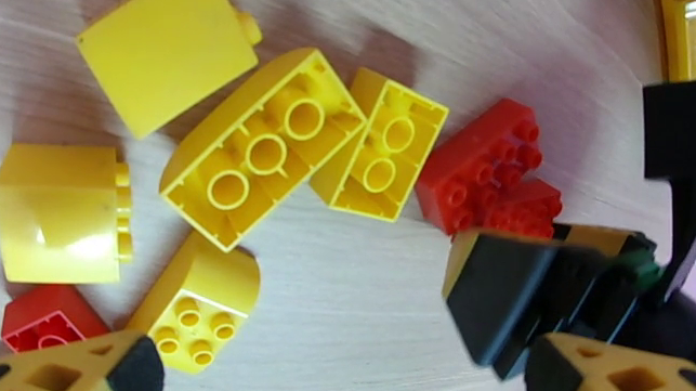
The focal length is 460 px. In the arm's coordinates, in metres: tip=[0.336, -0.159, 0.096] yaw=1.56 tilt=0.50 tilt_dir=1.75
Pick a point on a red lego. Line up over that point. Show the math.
Red lego: at (491, 154)
Where the gripper would land: (251, 224)
Offset right in the image ≈ 0.111 m
Offset up in the image ≈ 0.001 m
Image right, in the arm's axes = (cos(yaw), sin(yaw)) = (cos(1.56), sin(1.56)) = (0.011, 1.000)
Image up, in the arm's axes = (-sin(yaw), cos(yaw)) = (-1.000, 0.011)
Move = offset right * image right + offset up * image up = 0.111 * (0.011, 1.000) + 0.001 * (-1.000, 0.011) = (0.000, 0.111) m
Goal = tip + move = (0.336, -0.159) + (0.000, 0.111) = (0.336, -0.048) m
Distance to move = sqrt(0.000^2 + 0.111^2) = 0.111 m
Lined up before the move (within 0.02 m)? 0.111 >= 0.02, so no
